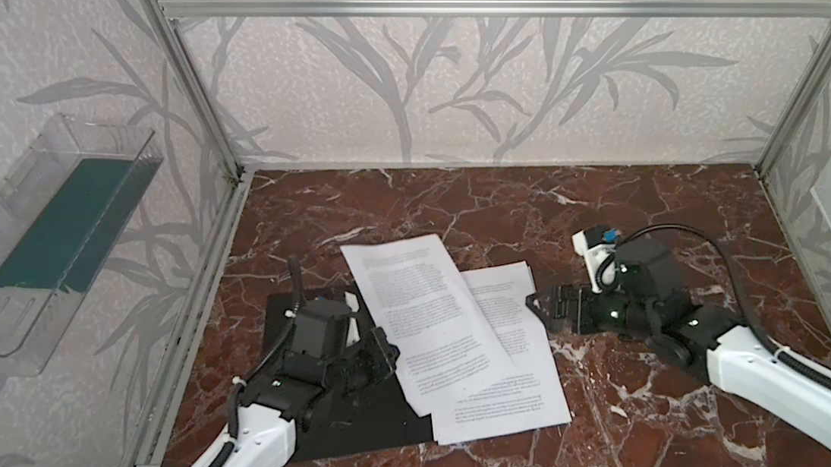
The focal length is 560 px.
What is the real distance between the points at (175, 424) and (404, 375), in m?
0.384
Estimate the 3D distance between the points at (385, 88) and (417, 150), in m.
0.180
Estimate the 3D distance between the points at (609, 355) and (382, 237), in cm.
48.8
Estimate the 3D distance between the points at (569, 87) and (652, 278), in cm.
59.3
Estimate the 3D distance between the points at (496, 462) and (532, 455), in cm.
5.6
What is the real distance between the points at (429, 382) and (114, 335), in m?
0.505
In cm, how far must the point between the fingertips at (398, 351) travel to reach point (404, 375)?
3.8
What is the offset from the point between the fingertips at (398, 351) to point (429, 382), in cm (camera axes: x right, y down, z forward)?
4.6, 5.1, 0.9
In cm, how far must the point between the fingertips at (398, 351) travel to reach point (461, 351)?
11.8
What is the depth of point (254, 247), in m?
1.106
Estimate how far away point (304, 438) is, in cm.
61.4
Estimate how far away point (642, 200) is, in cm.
118.3
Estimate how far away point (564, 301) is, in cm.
74.6
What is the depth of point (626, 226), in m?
1.142
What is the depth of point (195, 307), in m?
1.045
